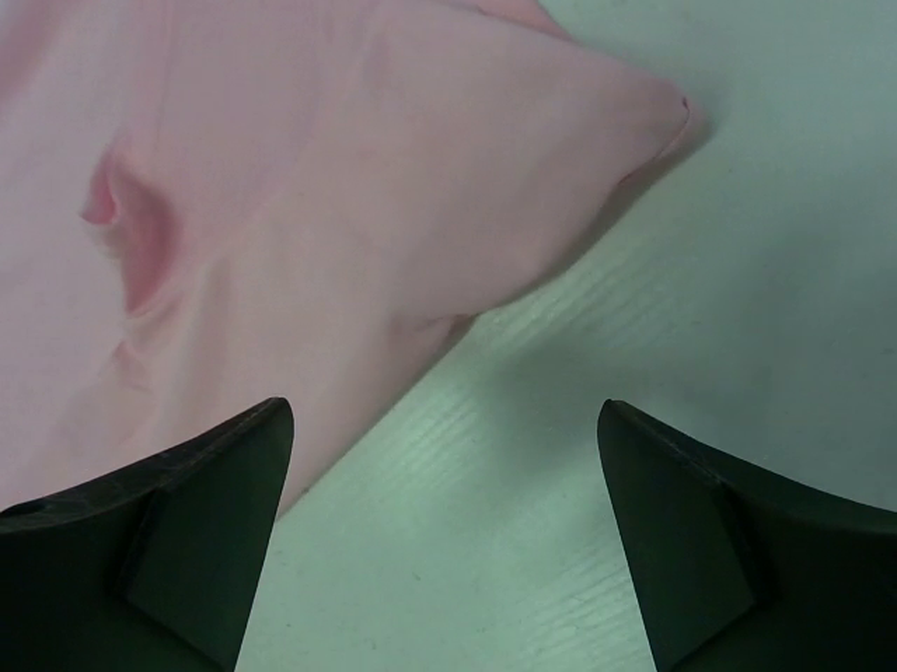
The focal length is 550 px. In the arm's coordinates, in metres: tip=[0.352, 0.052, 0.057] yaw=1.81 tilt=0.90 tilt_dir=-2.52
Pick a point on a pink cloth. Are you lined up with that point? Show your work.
Pink cloth: pixel (331, 178)
Spot straight below the gripper: (504, 378)
Error right in the image ≈ -0.077 m
Error up in the image ≈ 0.080 m
Image right, in the arm's axes = (cos(yaw), sin(yaw)) = (cos(1.81), sin(1.81)) = (-0.237, 0.972)
Image up, in the arm's axes = (-sin(yaw), cos(yaw)) = (-0.972, -0.237)
Move = error right × image right + error up × image up = -0.077 × (-0.237, 0.972) + 0.080 × (-0.972, -0.237) = (-0.060, -0.094) m
Goal = tip + move = (0.352, 0.052) + (-0.060, -0.094) = (0.292, -0.042) m
Distance to move = √((-0.060)² + (-0.094)²) = 0.112 m
Lined up (within 0.02 m)? 0.112 ≥ 0.02, so no
